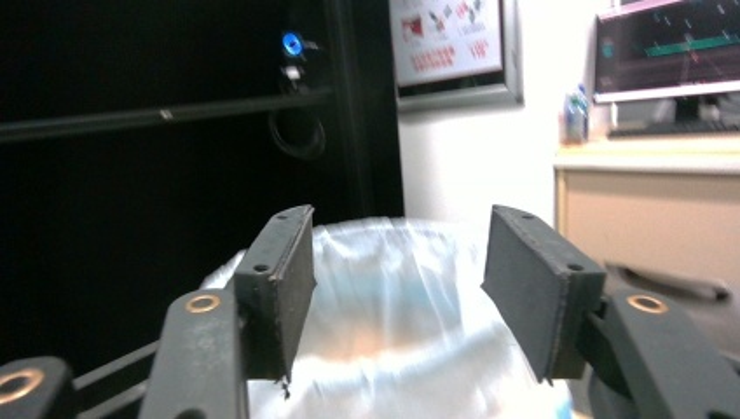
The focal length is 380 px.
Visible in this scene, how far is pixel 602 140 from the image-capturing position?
1405 mm

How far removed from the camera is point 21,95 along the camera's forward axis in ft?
3.074

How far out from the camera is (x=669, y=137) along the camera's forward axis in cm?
129.5

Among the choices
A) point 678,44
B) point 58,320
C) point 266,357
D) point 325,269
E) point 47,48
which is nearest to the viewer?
point 266,357

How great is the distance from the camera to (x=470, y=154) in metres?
1.585

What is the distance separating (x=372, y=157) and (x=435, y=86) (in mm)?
401

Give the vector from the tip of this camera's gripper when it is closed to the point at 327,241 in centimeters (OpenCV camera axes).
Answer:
(-5.2, 2.7, 28.2)

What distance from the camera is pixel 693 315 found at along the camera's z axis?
1.518 metres

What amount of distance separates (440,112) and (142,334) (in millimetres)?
1397

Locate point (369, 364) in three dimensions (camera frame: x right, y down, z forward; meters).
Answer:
(0.000, 0.075, 0.185)

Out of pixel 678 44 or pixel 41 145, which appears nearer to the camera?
pixel 41 145

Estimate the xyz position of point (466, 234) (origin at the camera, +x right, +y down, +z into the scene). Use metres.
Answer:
(0.088, 0.023, 0.340)

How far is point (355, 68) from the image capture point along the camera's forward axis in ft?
4.918

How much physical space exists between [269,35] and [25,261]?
40.20 inches

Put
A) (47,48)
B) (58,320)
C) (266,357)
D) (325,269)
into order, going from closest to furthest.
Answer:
(266,357) < (325,269) < (47,48) < (58,320)

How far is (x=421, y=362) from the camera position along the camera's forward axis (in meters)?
0.184

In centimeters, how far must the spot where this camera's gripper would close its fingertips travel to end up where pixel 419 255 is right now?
26.1

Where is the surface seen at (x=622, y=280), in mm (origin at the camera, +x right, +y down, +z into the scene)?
(1237, 347, 1841)

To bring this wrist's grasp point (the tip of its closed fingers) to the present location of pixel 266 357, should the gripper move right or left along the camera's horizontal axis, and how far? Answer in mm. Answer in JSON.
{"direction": "left", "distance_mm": 30}

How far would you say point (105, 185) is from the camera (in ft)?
3.630

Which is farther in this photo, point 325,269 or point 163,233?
point 163,233

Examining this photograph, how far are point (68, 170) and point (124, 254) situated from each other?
0.290 metres

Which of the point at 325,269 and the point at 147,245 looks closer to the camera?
the point at 325,269

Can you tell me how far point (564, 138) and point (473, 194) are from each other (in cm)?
41.2

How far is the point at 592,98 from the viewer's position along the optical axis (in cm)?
157.6

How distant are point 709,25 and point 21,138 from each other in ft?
6.863

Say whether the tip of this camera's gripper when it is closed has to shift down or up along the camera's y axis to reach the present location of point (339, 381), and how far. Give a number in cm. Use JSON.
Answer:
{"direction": "down", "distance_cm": 7.6}
